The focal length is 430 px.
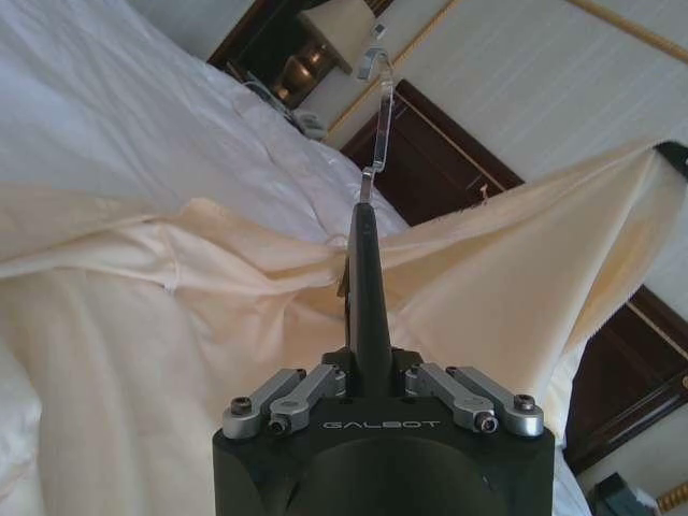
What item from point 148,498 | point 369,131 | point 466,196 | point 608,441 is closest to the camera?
point 148,498

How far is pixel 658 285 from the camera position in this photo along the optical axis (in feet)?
5.310

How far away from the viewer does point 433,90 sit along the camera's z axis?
2.327 m

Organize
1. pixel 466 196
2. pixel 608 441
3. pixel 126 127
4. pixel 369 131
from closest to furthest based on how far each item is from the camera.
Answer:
pixel 126 127
pixel 608 441
pixel 466 196
pixel 369 131

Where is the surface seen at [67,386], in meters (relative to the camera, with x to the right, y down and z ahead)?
(-0.182, 0.080, 0.274)

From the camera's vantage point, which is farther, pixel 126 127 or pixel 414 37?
pixel 414 37

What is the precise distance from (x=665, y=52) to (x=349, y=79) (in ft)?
5.285

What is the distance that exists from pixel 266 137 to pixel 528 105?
1.390m

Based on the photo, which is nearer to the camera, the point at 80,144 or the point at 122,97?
the point at 80,144

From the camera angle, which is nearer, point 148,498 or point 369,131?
point 148,498

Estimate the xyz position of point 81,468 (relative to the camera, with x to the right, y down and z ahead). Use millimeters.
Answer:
(-158, 122, 250)

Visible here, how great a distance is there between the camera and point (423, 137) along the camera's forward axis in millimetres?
2236

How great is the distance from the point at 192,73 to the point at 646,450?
78.70 inches

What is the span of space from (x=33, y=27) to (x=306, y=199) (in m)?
0.632

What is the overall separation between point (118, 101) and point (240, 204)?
24.2 centimetres

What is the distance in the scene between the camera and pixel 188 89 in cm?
108.2

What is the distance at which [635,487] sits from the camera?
1.333 m

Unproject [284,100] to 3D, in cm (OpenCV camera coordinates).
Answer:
(-37.5, -99.6, 257.6)

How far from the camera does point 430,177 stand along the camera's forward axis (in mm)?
2164

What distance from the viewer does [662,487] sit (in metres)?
1.448

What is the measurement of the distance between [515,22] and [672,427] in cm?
196.8

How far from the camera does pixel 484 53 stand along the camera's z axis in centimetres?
222.3

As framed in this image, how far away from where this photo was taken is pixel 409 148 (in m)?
2.266
